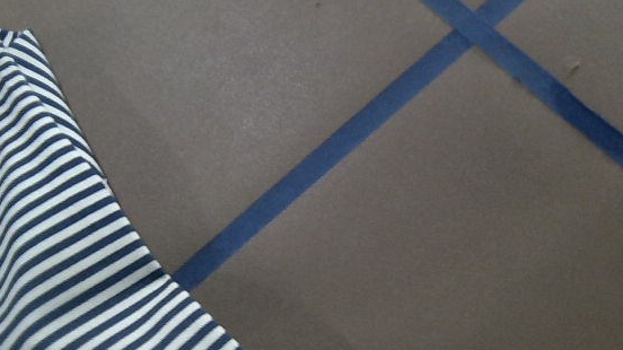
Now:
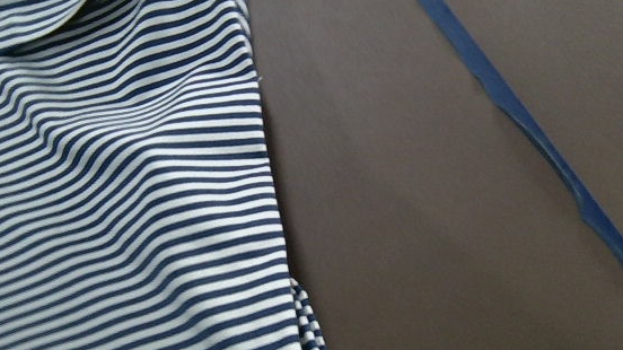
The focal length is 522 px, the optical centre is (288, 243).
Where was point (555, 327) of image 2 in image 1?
out of view
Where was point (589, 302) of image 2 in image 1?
out of view
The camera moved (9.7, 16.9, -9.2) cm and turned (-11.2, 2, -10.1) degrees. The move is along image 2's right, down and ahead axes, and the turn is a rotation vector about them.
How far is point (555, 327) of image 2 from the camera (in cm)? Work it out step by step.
Match in image 1: out of view, so can't triangulate
Depth ≈ 23.9 cm
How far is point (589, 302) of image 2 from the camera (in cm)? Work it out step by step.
Match in image 1: out of view, so can't triangulate
Depth ≈ 23.8 cm
